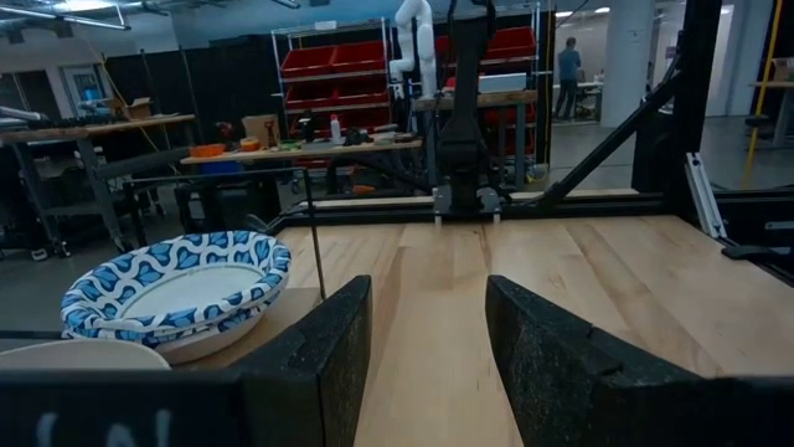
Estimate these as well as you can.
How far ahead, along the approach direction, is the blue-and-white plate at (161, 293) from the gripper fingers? Approximately 26.0 centimeters.
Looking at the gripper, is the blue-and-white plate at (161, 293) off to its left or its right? Confirmed: left.
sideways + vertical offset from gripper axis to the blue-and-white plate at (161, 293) Move the gripper 25.3 centimeters left and 14.5 centimeters down.
